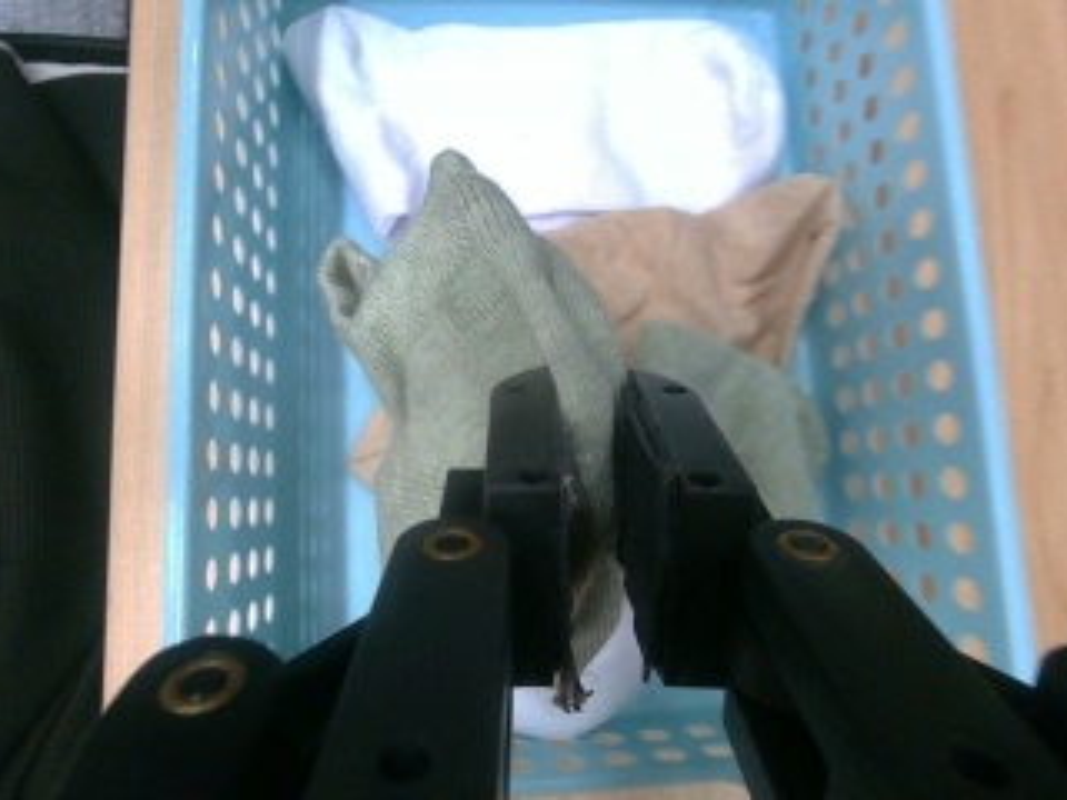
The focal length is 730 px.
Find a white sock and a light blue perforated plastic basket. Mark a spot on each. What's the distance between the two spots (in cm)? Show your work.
White sock: at (611, 115), depth ≈ 26.9 cm
Light blue perforated plastic basket: at (275, 558), depth ≈ 23.2 cm
Gap in the image plane ≈ 19.3 cm
Depth gap = 26.9 − 23.2 = 3.7 cm
Distance = √(gap in the image plane² + depth gap²) = √(19.3² + 3.7²) = 19.7 cm
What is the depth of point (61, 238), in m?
0.275
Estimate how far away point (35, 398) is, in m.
0.262
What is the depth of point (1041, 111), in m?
0.299
